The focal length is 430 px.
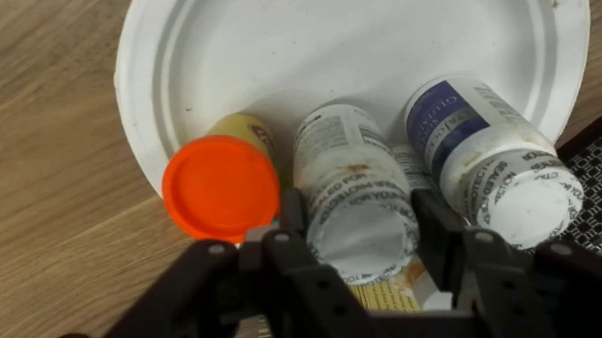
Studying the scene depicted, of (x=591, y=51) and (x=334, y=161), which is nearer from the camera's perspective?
(x=334, y=161)

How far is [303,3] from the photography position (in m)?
0.195

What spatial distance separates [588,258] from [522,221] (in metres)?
0.048

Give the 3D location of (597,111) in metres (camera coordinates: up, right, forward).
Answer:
(0.031, 0.161, 0.243)

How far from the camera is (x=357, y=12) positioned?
200 mm

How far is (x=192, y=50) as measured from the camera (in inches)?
7.79

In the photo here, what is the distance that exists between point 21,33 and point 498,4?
0.220 meters

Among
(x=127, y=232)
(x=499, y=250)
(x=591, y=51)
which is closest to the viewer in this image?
(x=499, y=250)

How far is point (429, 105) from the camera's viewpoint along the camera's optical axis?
0.208 m

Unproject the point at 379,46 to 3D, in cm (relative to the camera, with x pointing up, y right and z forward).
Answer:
(6.0, 3.8, 21.0)

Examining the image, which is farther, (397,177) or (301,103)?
(301,103)

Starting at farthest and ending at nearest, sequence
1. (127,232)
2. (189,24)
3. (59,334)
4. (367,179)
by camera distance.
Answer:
(59,334)
(127,232)
(189,24)
(367,179)

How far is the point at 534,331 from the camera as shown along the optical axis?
0.276ft

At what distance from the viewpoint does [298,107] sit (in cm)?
22.5

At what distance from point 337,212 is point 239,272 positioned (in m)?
0.044

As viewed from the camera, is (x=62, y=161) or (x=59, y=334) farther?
(x=59, y=334)

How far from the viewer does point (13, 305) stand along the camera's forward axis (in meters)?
0.289

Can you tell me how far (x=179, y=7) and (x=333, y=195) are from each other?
0.102 metres

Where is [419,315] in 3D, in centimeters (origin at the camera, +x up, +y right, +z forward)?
(-3.3, 2.6, 9.9)

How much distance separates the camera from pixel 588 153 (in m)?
0.235

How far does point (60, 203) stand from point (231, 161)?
0.135 m

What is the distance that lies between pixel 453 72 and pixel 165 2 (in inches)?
5.60

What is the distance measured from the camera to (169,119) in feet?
0.681
